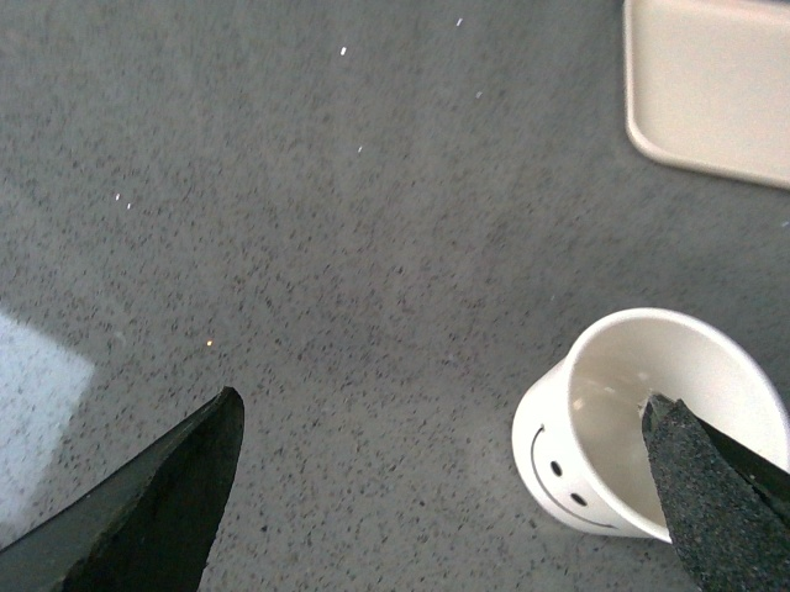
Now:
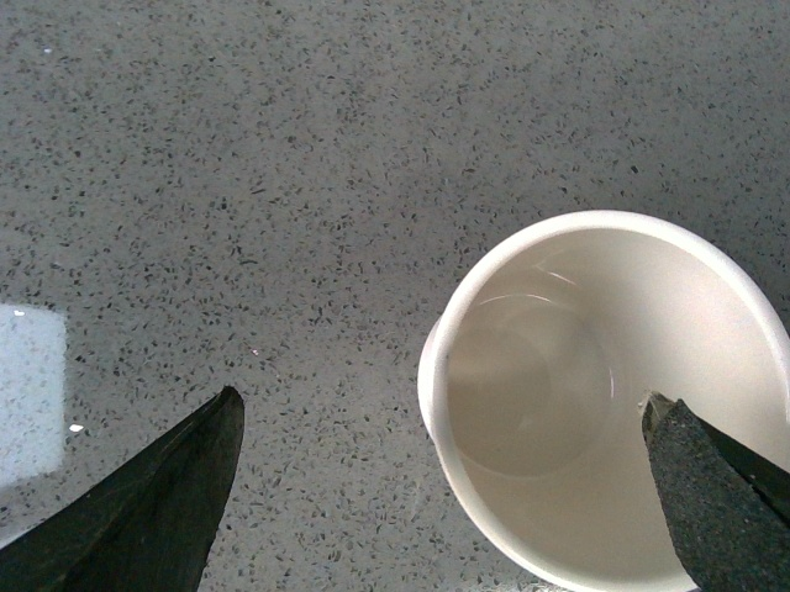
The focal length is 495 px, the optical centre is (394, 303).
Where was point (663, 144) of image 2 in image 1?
[706, 312]
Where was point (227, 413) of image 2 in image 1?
on the gripper
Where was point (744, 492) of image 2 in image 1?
on the gripper
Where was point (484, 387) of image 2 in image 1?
hidden
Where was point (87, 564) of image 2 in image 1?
on the gripper
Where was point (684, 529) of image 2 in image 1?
on the gripper
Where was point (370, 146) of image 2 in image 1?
[507, 261]
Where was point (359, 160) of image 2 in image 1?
[497, 268]
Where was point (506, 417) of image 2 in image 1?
hidden
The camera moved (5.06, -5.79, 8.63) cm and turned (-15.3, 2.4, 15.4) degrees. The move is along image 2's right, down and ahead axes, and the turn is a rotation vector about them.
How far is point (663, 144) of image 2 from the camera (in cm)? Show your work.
Same point in image 1: (706, 312)
Lens distortion: small
Corrected for the turn = (706, 312) rotated by (15.3, -2.4, -15.4) degrees = (667, 96)
Parallax in y = 96 - 144 = -48 px
Pixels from centre = 96 - 303 = -207 px
Depth = (focal length * move down - pixels from centre * move ahead) / parallax = (495 * (-5.79) - (-207) * 8.63) / (-48) = (-2866.05 - (-1786.41)) / (-48) = -1079.64 / (-48) = 22.5 cm
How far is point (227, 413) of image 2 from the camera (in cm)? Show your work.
Same point in image 1: it moves with the camera, so can't triangulate
Depth ≈ 9.3 cm
